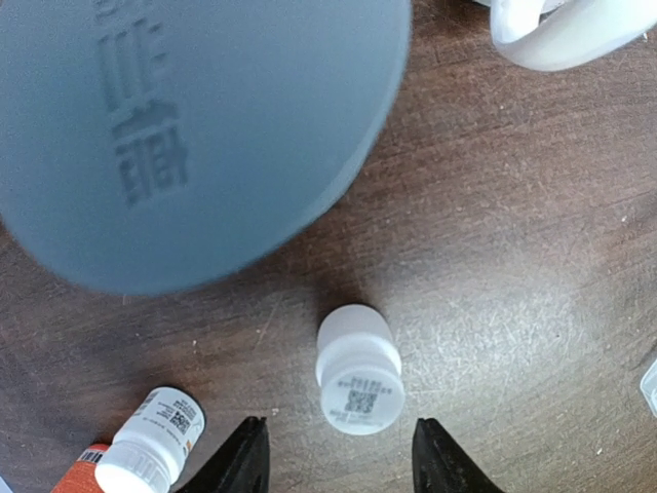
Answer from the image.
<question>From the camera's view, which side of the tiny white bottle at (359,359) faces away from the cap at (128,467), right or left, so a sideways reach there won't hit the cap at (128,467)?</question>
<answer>right</answer>
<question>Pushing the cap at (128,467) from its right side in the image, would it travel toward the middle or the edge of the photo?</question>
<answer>the edge</answer>
